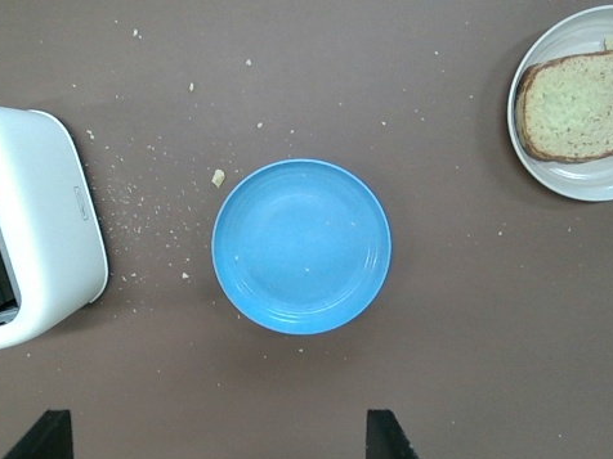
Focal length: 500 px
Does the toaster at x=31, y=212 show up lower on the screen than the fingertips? No
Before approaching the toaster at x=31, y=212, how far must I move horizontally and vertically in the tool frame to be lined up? Left: 18.6 centimeters; up: 5.5 centimeters
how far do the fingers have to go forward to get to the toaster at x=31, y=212 28.0 centimeters
